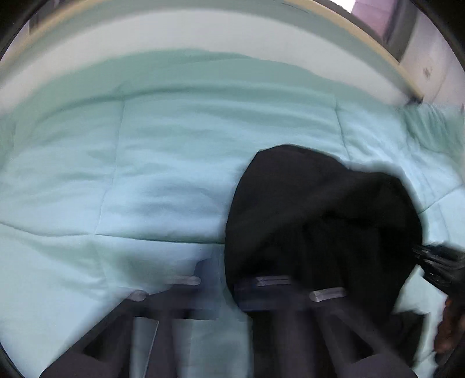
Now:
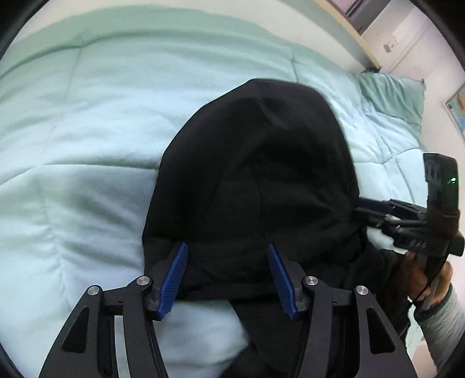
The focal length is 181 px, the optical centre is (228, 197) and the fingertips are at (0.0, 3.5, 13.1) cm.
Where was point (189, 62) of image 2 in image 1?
[229, 124]
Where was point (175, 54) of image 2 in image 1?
[215, 114]
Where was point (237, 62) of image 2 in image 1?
[279, 120]
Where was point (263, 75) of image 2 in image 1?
[305, 133]
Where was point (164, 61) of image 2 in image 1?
[205, 124]
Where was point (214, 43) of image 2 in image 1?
[254, 97]
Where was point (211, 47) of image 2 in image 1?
[251, 104]
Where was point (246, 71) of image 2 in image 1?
[288, 130]
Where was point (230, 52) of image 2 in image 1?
[273, 107]
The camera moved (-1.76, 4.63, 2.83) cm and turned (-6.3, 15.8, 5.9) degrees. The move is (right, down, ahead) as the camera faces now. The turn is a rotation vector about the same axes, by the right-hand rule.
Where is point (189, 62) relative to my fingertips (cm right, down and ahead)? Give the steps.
Match in image 1: (229, 124)
Lens distortion: too large to triangulate
Depth ~ 15.9 cm
Right of the camera ~ -4.5 cm
Down from the camera ~ -15.2 cm
From the fingertips = (right, down, depth) - fingertips = (-4.5, -15.2, 15.9) - (0.0, 3.5, 13.1) = (-4.5, -18.7, 2.8) cm
Would closing now pinch that exact spot? no
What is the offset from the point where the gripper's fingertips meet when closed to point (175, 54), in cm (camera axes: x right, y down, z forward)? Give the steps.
Match in image 1: (215, 114)
Lens distortion: too large to triangulate
Depth ~ 15.6 cm
Right of the camera ~ -6.3 cm
Down from the camera ~ -16.9 cm
From the fingertips = (right, down, depth) - fingertips = (-6.3, -16.9, 15.6) - (0.0, 3.5, 13.1) = (-6.3, -20.4, 2.5) cm
Would closing now pinch that exact spot? no
